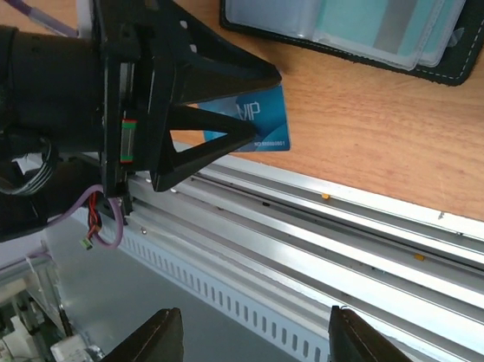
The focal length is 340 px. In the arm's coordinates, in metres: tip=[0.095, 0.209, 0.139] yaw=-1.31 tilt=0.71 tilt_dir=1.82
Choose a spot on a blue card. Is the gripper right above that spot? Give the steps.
Blue card: at (262, 107)
Where the gripper would land: (415, 188)
Error right in the image ≈ -0.106 m
Error up in the image ≈ 0.032 m
Image right, in the arm's axes = (cos(yaw), sin(yaw)) = (cos(-1.31), sin(-1.31)) = (0.258, -0.966)
Image up, in the arm's axes = (-sin(yaw), cos(yaw)) = (0.966, 0.258)
Move = error right × image right + error up × image up = -0.106 × (0.258, -0.966) + 0.032 × (0.966, 0.258) = (0.004, 0.111) m
New position = tip + move = (0.095, 0.209) + (0.004, 0.111) = (0.099, 0.320) m
Distance to move = √(0.004² + 0.111²) = 0.111 m
Lined up (within 0.02 m)? 0.111 ≥ 0.02, so no
